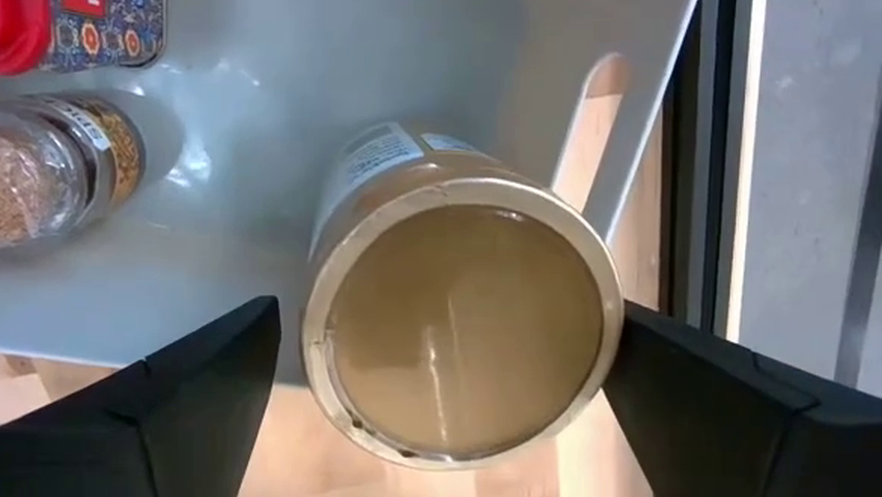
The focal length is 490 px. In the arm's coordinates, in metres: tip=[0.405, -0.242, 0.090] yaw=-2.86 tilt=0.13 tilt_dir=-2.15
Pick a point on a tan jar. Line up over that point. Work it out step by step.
Tan jar: at (465, 309)
Spot straight below the gripper: (445, 320)
Gap right in the picture ~ -0.001 m
Gap up in the picture ~ 0.011 m
Picture right, in the arm's axes = (cos(yaw), sin(yaw)) = (cos(-2.86), sin(-2.86)) = (-0.961, -0.278)
Picture up, in the arm's axes = (-sin(yaw), cos(yaw)) = (0.278, -0.961)
Move = gap right * picture right + gap up * picture up = -0.001 * (-0.961, -0.278) + 0.011 * (0.278, -0.961) = (0.004, -0.010) m
New position = tip + move = (0.405, -0.242) + (0.004, -0.010) = (0.409, -0.252) m
Length of the move = sqrt(0.004**2 + (-0.010)**2) = 0.011 m
Lined up before moving (within 0.02 m)? 0.011 < 0.02, so yes
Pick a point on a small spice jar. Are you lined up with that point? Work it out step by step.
Small spice jar: at (30, 160)
Spot straight below the gripper: (445, 320)
Gap right in the picture ~ -0.099 m
Gap up in the picture ~ 0.033 m
Picture right, in the arm's axes = (cos(yaw), sin(yaw)) = (cos(-2.86), sin(-2.86)) = (-0.961, -0.278)
Picture up, in the arm's axes = (-sin(yaw), cos(yaw)) = (0.278, -0.961)
Move = gap right * picture right + gap up * picture up = -0.099 * (-0.961, -0.278) + 0.033 * (0.278, -0.961) = (0.104, -0.004) m
New position = tip + move = (0.405, -0.242) + (0.104, -0.004) = (0.509, -0.246) m
Length of the move = sqrt(0.104**2 + (-0.004)**2) = 0.104 m
Lined up (within 0.02 m)? 0.104 >= 0.02, so no
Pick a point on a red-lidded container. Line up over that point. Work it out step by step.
Red-lidded container: at (11, 21)
Spot straight below the gripper: (445, 320)
Gap right in the picture ~ -0.084 m
Gap up in the picture ~ 0.062 m
Picture right, in the arm's axes = (cos(yaw), sin(yaw)) = (cos(-2.86), sin(-2.86)) = (-0.961, -0.278)
Picture up, in the arm's axes = (-sin(yaw), cos(yaw)) = (0.278, -0.961)
Move = gap right * picture right + gap up * picture up = -0.084 * (-0.961, -0.278) + 0.062 * (0.278, -0.961) = (0.098, -0.036) m
New position = tip + move = (0.405, -0.242) + (0.098, -0.036) = (0.503, -0.278) m
Length of the move = sqrt(0.098**2 + (-0.036)**2) = 0.104 m
Lined up before moving (within 0.02 m)? 0.104 >= 0.02, so no
